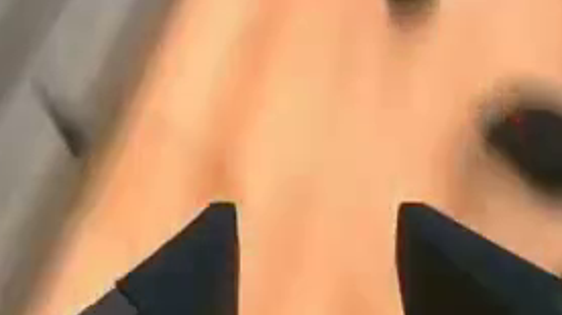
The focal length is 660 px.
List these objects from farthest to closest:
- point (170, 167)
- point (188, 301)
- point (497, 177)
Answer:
point (170, 167) → point (497, 177) → point (188, 301)

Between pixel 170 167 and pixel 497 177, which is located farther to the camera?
pixel 170 167

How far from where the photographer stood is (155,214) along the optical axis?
1.952 feet

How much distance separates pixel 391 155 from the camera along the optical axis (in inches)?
21.97

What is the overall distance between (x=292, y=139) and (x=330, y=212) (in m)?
0.09

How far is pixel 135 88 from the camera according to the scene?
0.69 metres

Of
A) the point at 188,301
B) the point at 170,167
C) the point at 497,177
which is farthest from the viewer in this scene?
the point at 170,167

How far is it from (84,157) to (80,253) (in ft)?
0.35

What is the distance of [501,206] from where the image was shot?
0.51 m

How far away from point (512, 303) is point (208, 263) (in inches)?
1.39

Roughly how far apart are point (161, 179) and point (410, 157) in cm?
22.7

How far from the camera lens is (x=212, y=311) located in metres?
0.08

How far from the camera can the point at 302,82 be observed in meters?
0.63

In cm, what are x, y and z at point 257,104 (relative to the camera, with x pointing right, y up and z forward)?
(-2.3, 5.1, 62.9)

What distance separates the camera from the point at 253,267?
0.54 m

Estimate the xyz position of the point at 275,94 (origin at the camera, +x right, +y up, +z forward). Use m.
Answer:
(-0.005, 0.061, 0.629)

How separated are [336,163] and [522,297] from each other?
0.50 m

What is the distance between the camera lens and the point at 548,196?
500mm

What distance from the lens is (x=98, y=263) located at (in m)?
0.58

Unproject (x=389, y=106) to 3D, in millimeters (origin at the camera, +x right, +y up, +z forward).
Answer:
(95, 45, 584)

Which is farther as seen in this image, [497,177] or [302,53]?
[302,53]

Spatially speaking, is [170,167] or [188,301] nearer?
[188,301]
